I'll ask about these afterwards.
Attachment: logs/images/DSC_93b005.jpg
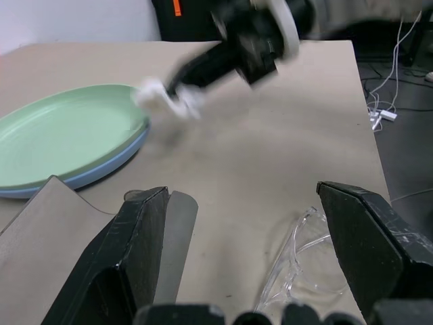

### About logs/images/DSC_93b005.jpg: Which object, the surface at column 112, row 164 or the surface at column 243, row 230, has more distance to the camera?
surface at column 112, row 164

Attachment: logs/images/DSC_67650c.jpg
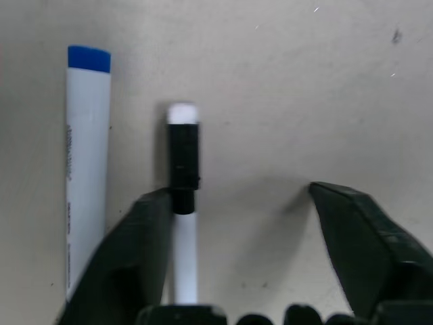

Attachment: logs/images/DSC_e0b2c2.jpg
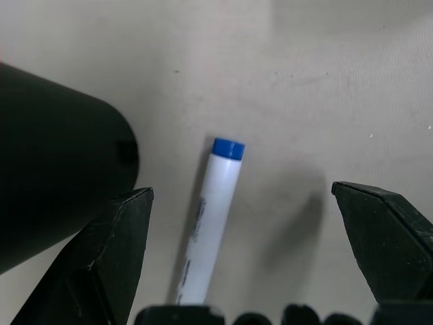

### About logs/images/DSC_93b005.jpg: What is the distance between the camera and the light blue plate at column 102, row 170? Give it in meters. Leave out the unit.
0.235

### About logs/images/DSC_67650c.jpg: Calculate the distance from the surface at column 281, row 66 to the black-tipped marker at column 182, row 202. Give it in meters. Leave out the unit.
0.060

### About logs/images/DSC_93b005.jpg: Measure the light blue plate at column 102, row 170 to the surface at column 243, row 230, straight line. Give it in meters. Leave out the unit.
0.135

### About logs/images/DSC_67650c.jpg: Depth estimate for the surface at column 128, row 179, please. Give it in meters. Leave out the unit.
0.101

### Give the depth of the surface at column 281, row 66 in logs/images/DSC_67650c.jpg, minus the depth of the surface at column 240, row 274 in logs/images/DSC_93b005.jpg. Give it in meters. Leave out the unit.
-0.079

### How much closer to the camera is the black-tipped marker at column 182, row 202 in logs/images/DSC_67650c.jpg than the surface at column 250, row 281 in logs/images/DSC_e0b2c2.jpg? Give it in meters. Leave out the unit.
0.021

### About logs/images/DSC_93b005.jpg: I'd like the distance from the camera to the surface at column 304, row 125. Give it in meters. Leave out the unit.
0.288

